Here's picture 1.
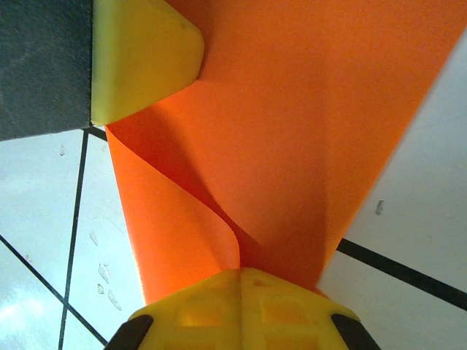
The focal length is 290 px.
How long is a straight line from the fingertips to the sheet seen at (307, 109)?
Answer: 5.8cm
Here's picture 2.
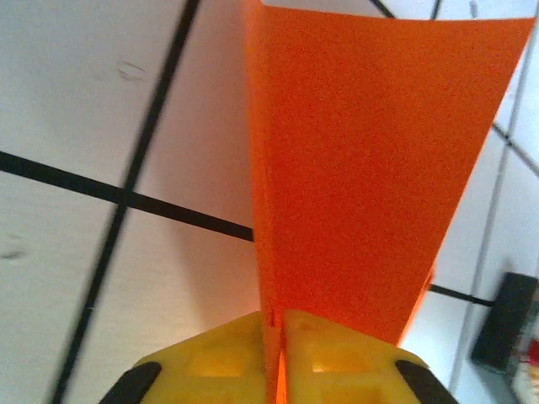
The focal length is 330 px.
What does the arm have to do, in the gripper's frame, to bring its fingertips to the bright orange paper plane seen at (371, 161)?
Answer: 3.6cm right, then 3.2cm up, then 5.0cm forward
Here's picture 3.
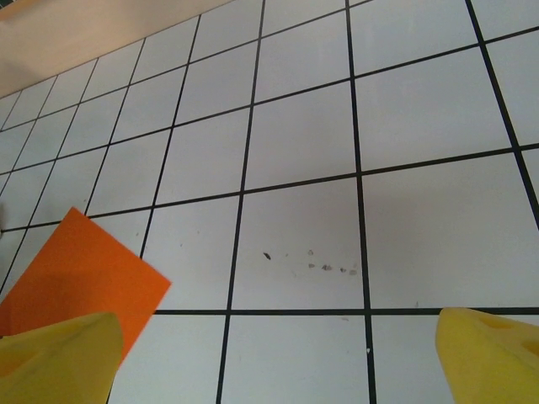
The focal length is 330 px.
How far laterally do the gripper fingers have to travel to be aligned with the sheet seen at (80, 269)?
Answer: 19.2cm left
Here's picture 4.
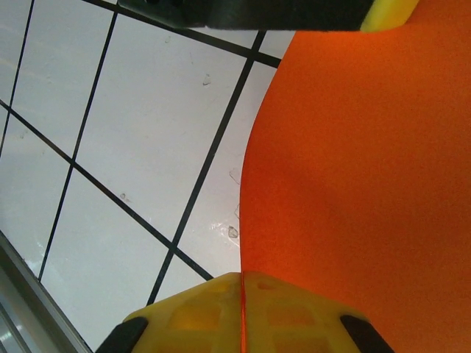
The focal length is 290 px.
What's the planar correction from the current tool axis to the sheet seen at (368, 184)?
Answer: 4.7cm right, then 2.3cm up
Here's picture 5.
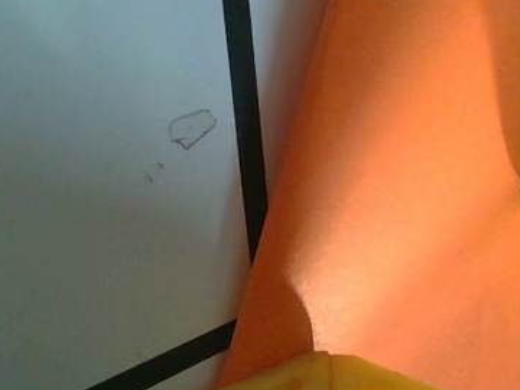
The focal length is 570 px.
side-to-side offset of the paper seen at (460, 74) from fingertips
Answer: 2.3cm right
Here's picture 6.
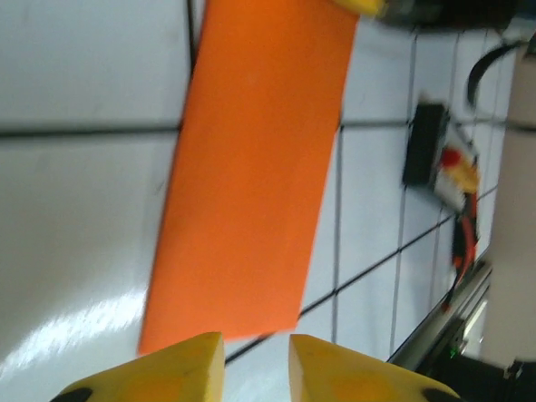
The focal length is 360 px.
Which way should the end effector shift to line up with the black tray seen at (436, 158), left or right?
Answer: right
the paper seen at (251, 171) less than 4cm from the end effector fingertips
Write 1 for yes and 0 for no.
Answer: 0
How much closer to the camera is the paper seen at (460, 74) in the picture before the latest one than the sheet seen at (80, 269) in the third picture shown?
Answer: 23.5cm
